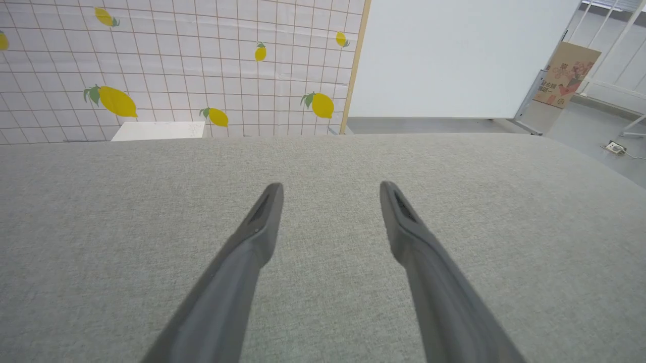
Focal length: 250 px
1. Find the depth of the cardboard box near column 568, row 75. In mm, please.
1886 mm
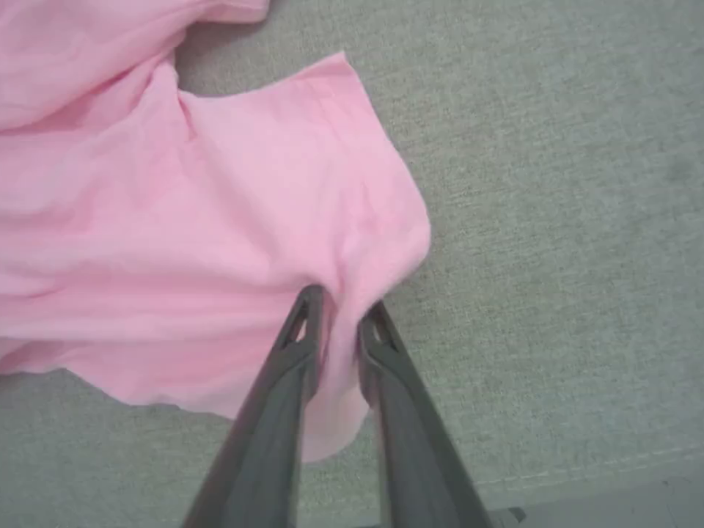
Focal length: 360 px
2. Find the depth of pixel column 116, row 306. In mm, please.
140 mm
